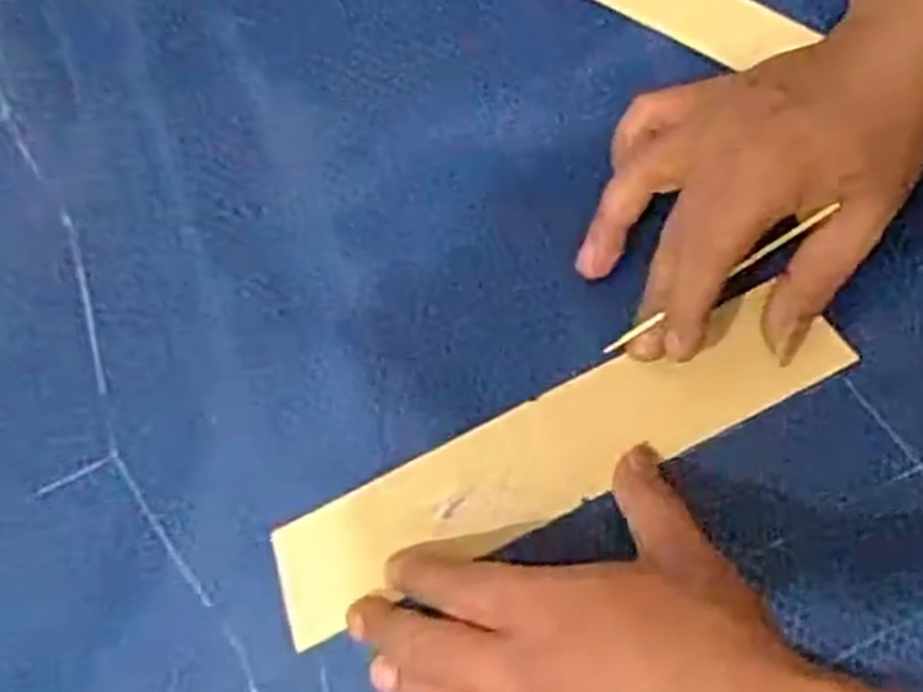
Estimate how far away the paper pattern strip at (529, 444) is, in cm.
40.6
